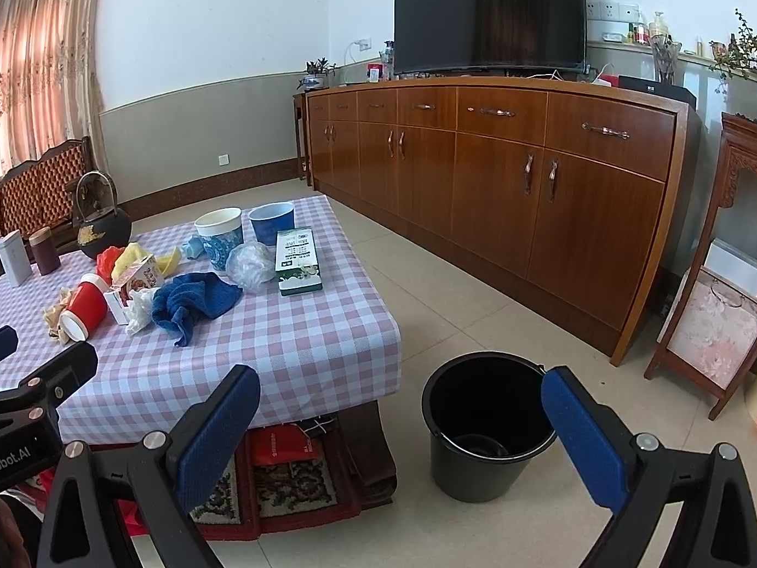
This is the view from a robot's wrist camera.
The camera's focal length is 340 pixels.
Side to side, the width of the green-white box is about 5.2 centimeters.
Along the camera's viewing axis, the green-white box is 39.0 centimeters out.
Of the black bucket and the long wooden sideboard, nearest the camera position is the black bucket.
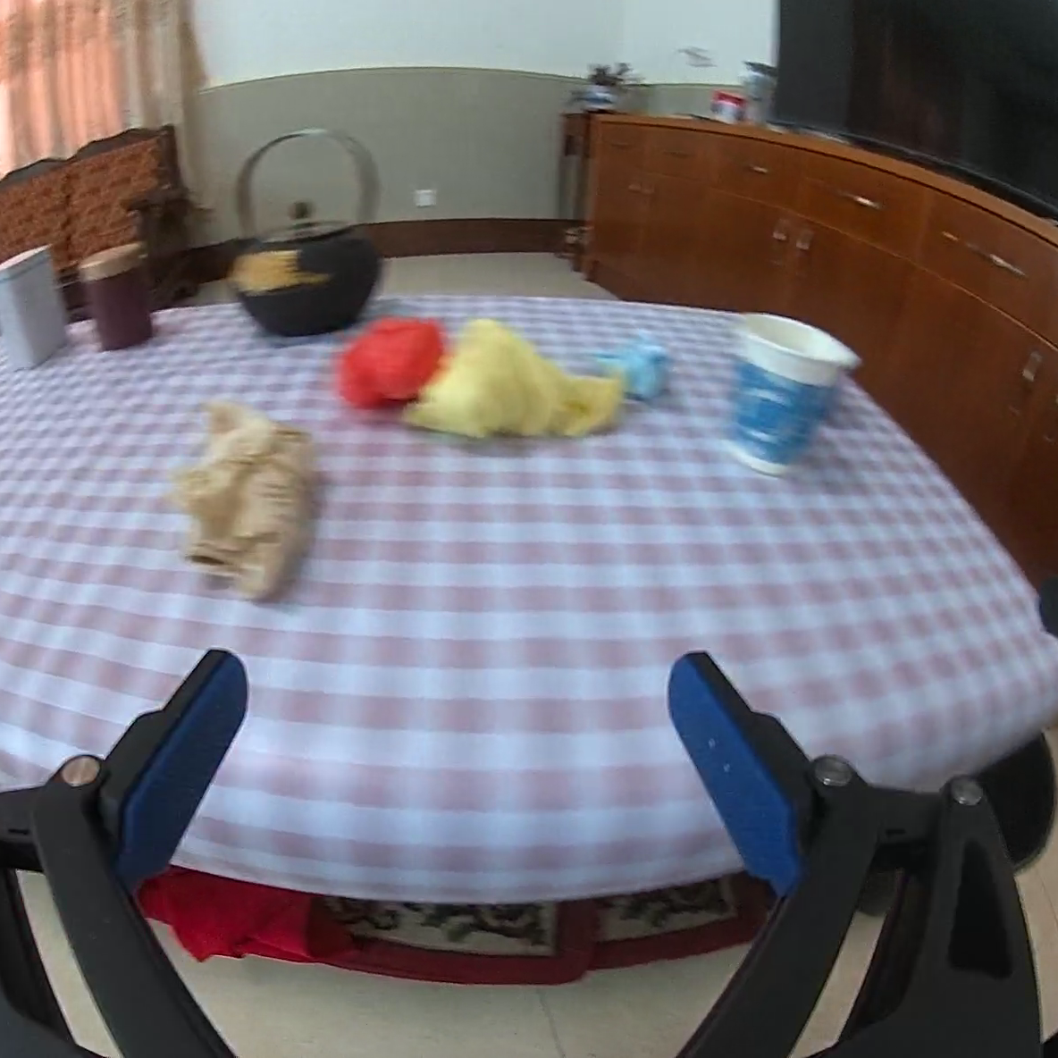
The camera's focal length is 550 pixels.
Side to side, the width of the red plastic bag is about 5.1 centimeters.
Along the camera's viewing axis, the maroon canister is 43.8 centimeters out.
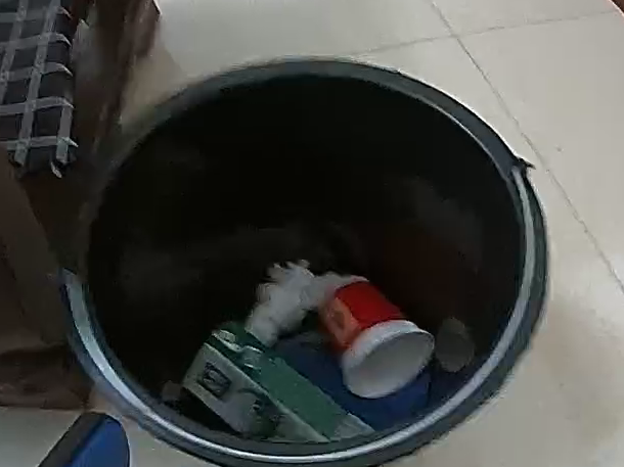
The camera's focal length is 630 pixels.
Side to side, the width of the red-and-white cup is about 6.3 centimeters.
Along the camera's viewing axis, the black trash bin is 42.7 centimeters out.
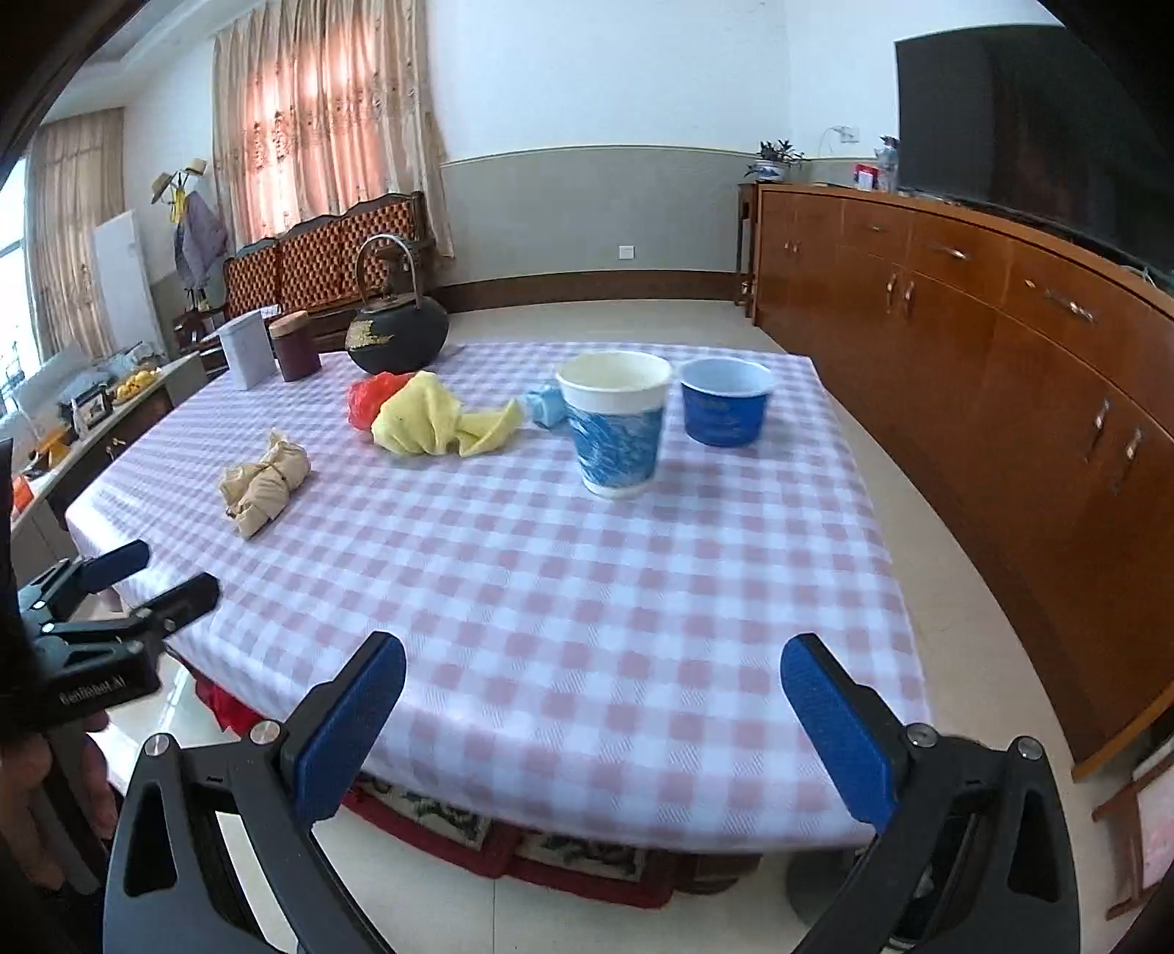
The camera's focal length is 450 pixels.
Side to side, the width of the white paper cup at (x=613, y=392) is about 5.9 centimeters.
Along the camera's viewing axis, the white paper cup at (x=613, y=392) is 25.6 centimeters out.
